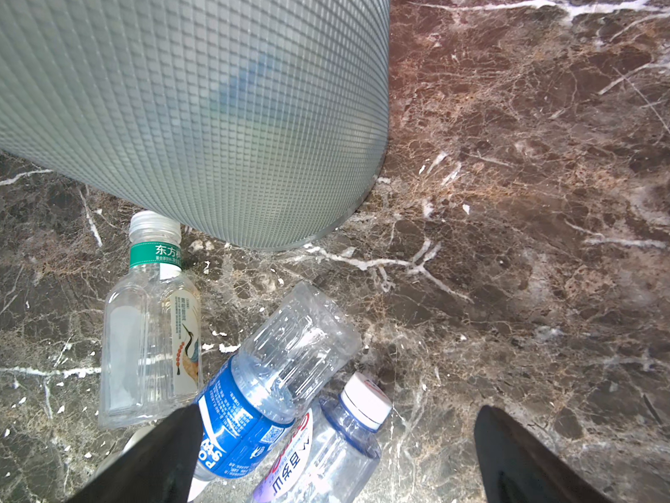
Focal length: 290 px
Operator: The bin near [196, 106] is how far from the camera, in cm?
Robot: 10.9 cm
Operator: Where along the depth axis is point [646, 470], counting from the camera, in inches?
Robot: 6.8 in
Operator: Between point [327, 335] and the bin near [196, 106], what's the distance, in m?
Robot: 0.131 m
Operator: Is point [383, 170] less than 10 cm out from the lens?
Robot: nope
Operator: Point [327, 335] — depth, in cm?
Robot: 17.9 cm
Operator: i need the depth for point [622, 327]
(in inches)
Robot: 7.6 in
